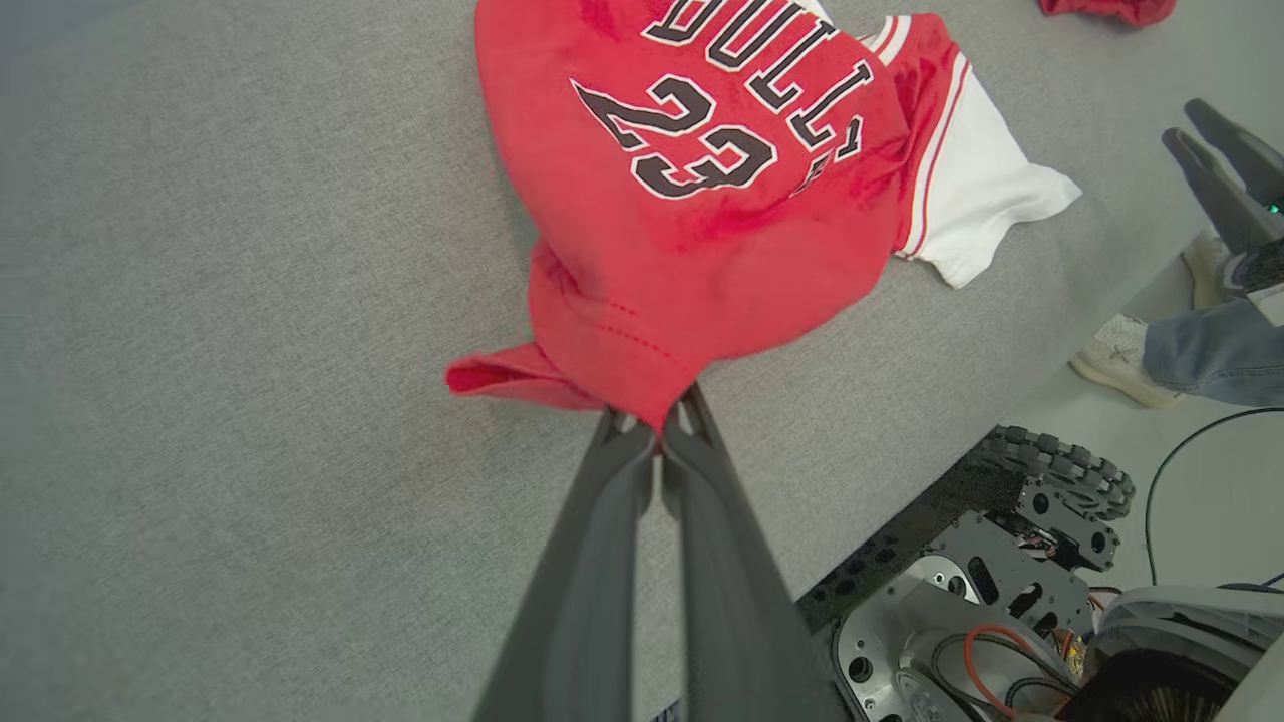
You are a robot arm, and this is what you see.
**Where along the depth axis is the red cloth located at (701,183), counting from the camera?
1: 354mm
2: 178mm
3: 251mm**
3

